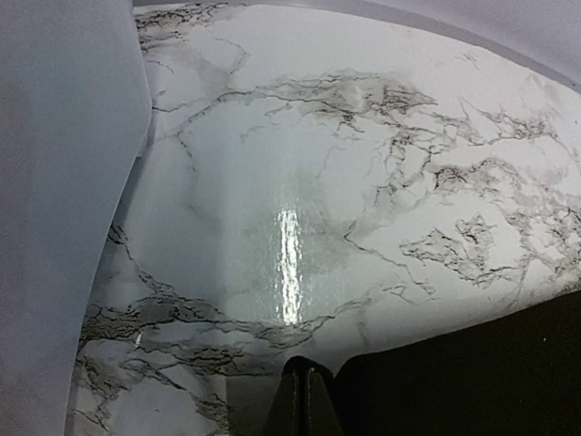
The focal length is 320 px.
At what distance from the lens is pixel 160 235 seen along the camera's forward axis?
0.473 ft

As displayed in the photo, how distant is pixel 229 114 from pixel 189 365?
129mm

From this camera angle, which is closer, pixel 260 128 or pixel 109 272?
pixel 109 272

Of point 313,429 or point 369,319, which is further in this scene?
point 369,319

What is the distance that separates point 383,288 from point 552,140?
0.210 m

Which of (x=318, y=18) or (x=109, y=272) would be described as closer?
(x=109, y=272)

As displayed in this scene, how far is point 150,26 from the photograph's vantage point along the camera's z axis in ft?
0.529

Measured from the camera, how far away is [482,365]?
16.3cm

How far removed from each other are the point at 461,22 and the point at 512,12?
0.050m

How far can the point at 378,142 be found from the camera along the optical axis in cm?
17.0

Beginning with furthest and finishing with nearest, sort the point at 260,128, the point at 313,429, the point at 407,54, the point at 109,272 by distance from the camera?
the point at 407,54, the point at 260,128, the point at 109,272, the point at 313,429

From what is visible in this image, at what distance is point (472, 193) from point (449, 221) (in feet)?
0.091

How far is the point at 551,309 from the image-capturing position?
177 millimetres

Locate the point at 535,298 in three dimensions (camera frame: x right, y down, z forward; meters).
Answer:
(0.173, 0.056, 0.173)

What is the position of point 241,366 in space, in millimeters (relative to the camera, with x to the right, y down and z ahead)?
(-24, 71, 140)

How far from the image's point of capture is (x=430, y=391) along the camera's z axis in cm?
15.5

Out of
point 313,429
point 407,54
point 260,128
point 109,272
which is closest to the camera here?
point 313,429

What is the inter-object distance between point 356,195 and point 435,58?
12.6 centimetres

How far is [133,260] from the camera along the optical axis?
14.0cm

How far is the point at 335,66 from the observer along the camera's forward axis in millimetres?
175

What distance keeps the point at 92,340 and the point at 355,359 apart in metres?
0.135

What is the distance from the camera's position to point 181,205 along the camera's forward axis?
148 millimetres

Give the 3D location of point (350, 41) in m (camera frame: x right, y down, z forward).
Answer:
(0.038, -0.113, 0.180)
